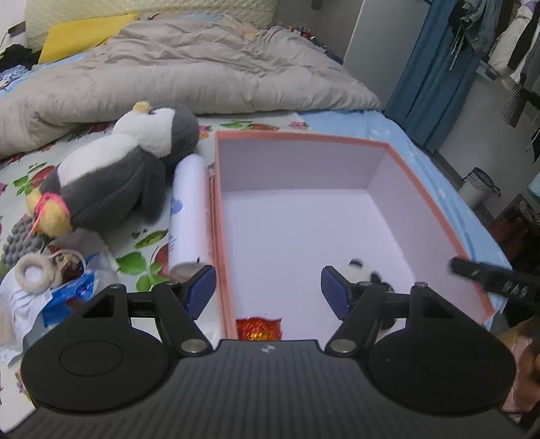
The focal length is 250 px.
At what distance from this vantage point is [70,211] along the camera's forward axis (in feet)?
0.727

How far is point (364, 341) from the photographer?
0.201 feet

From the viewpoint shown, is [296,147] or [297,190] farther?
[297,190]

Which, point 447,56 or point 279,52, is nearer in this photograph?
point 279,52

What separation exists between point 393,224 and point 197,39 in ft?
2.689

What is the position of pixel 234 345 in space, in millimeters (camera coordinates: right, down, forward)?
(-9, 35, 60)

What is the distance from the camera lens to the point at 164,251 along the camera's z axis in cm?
33.1

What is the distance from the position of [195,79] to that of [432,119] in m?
2.049

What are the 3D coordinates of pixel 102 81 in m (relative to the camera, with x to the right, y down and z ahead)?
(-0.390, -0.307, 0.436)

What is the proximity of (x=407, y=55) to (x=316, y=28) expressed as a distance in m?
0.844

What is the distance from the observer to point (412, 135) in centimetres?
194.3

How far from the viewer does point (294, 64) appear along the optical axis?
2.489ft

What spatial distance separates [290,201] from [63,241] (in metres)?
0.360

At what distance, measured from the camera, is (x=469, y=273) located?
0.173 metres

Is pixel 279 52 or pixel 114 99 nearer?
pixel 114 99

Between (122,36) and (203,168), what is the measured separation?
864mm

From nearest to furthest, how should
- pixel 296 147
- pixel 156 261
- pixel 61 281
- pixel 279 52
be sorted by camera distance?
1. pixel 61 281
2. pixel 156 261
3. pixel 296 147
4. pixel 279 52

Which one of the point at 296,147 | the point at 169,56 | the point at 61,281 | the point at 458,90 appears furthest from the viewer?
the point at 458,90

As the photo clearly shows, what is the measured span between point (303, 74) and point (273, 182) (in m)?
0.464

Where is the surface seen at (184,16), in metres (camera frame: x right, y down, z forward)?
(-0.340, -0.784, 0.740)

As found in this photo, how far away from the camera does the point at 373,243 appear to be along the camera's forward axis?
40.1 cm

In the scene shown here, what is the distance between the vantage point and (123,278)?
11.40 inches

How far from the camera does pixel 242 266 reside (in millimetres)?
337
